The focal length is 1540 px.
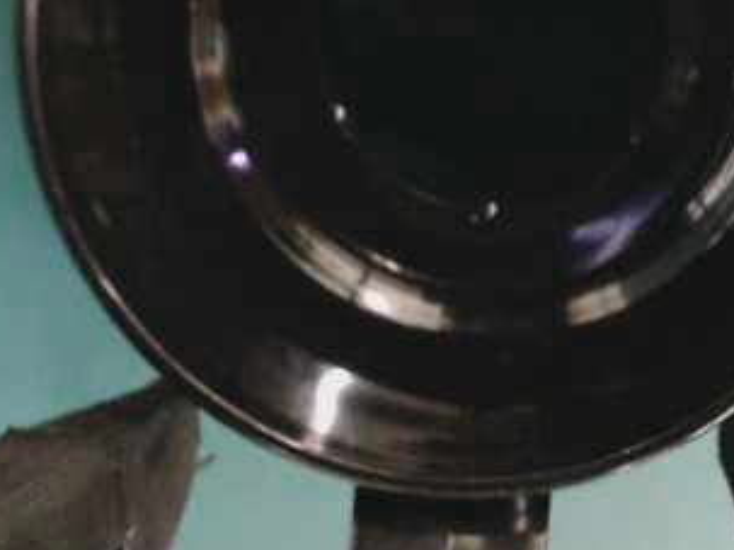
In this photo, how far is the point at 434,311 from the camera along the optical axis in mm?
166

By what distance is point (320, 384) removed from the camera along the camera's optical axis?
0.476 feet

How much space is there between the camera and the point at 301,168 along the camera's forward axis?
0.562 ft

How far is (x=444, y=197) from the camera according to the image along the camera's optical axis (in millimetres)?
176

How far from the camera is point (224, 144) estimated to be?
0.164m

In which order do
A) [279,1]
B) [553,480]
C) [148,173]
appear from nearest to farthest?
[553,480], [148,173], [279,1]

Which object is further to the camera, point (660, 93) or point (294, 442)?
point (660, 93)

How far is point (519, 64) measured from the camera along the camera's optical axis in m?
0.174

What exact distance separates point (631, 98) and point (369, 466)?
0.063 metres

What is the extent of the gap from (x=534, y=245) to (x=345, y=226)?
0.84 inches

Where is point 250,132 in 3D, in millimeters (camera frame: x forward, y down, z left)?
(167, -15, 12)

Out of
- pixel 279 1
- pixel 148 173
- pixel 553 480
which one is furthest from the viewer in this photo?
pixel 279 1

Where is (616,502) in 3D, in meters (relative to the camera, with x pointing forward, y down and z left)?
(0.194, 0.029, -0.032)

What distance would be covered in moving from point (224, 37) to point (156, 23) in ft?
0.042

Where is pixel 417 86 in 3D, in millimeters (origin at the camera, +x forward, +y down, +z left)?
(176, -21, -6)

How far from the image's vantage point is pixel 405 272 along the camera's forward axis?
0.171 m

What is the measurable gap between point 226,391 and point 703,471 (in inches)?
2.77

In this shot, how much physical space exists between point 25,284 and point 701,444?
8.8 cm

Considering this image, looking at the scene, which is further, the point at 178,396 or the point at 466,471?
the point at 178,396

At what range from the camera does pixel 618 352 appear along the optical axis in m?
0.150

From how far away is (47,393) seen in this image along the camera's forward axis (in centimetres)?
20.2

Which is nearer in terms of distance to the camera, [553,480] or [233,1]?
[553,480]

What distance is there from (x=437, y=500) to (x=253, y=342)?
0.94 inches
